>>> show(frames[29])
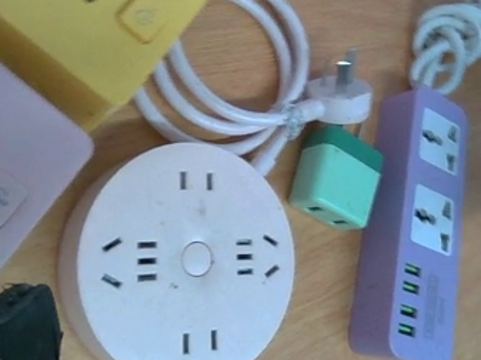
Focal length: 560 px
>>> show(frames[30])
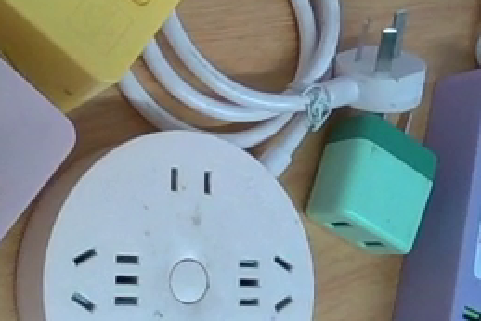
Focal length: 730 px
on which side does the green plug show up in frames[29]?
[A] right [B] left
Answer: A
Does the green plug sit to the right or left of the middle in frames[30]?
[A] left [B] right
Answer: B
